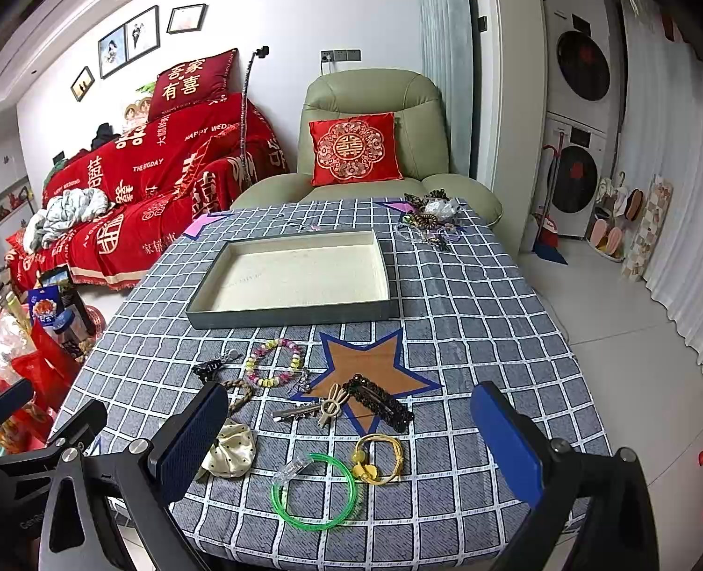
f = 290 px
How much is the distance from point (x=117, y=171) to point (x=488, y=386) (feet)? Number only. 8.1
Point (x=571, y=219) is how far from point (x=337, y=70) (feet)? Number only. 6.3
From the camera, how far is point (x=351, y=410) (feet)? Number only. 0.9
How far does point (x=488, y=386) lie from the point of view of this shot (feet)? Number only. 0.3
